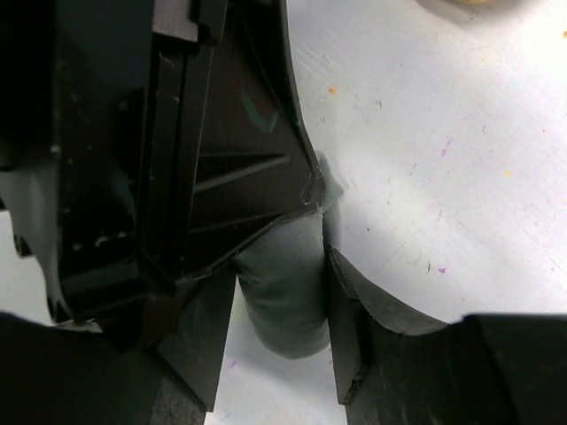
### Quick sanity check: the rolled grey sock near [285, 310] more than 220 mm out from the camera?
no

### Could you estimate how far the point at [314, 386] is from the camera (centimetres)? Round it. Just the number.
17

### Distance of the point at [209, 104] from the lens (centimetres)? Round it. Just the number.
7

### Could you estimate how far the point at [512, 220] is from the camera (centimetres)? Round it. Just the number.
16

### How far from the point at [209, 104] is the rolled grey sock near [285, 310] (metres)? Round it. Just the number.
0.09

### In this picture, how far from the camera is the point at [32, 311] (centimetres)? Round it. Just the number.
16

